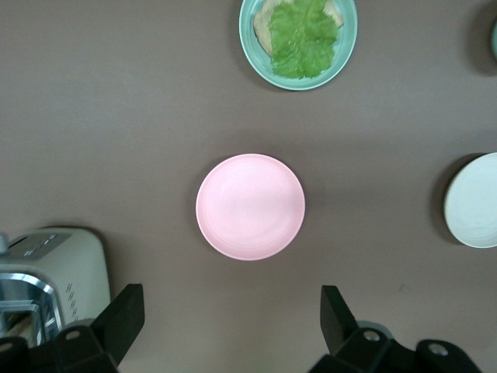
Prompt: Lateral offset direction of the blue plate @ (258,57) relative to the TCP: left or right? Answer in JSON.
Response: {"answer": "right"}

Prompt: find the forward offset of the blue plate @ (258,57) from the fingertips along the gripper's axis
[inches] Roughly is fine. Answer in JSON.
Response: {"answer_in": 15}

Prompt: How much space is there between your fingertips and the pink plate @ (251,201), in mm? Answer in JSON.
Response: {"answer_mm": 406}

